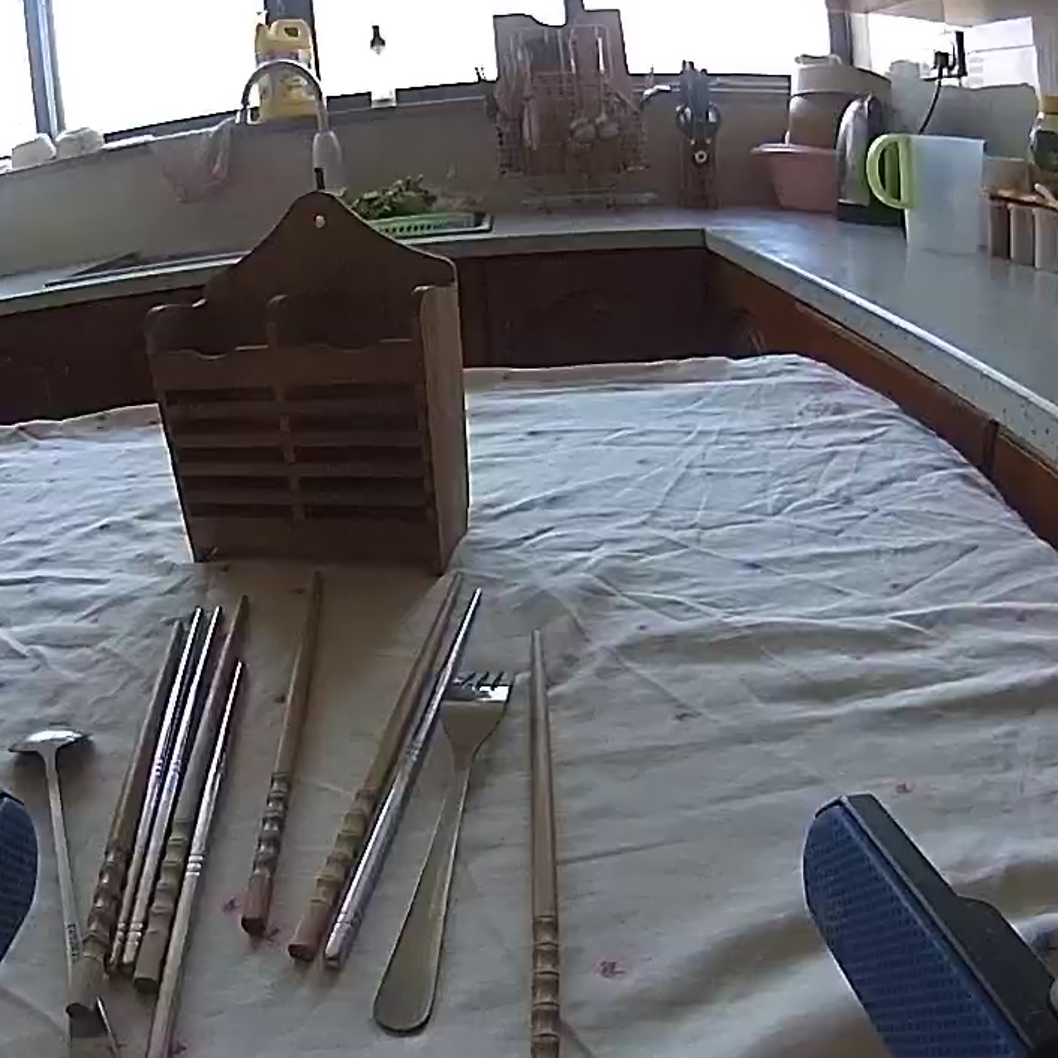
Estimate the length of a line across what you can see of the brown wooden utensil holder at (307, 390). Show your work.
Actual size ≈ 19.3 cm
Opposite edges: (296, 200), (315, 561)
Size in the image = √((315 - 296)² + (561 - 200)²) = 361 px
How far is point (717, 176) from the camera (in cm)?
170.0
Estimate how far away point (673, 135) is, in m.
1.660
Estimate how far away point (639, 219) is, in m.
1.482
